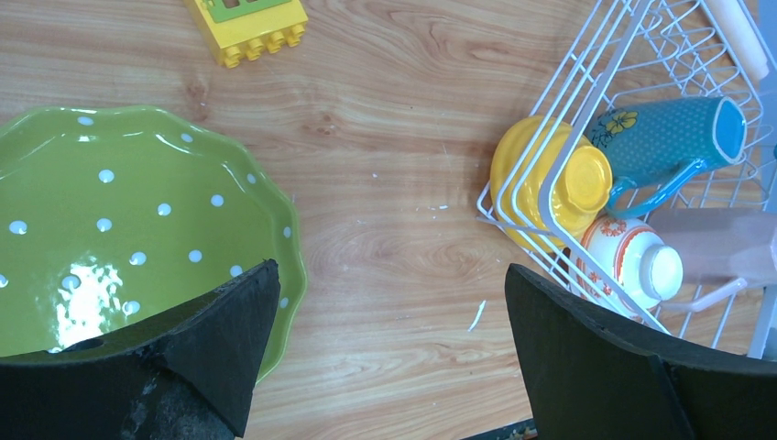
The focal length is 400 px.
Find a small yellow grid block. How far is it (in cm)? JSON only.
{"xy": [252, 34], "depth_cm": 25.3}
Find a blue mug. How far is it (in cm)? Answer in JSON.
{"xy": [673, 139], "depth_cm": 32.8}
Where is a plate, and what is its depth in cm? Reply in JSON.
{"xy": [147, 210], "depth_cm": 23.3}
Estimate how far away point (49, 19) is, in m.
0.234
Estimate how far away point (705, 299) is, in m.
0.372
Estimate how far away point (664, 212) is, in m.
0.432
